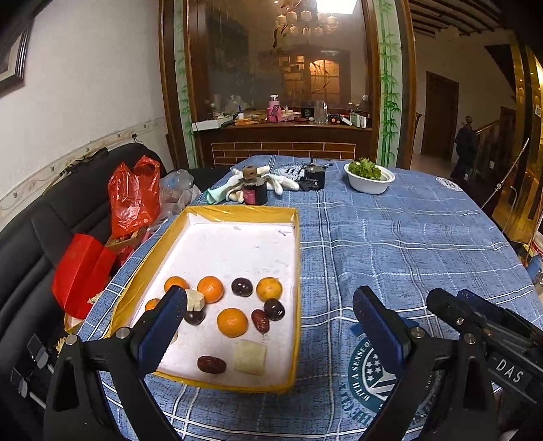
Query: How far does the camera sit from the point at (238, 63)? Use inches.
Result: about 47 inches
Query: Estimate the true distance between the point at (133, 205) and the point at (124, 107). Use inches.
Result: about 39 inches
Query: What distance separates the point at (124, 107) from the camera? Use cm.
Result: about 111 centimeters
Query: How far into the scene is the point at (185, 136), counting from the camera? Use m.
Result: about 1.54 meters
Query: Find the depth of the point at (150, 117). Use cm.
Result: about 140 centimeters
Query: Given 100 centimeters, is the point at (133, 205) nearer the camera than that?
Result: yes
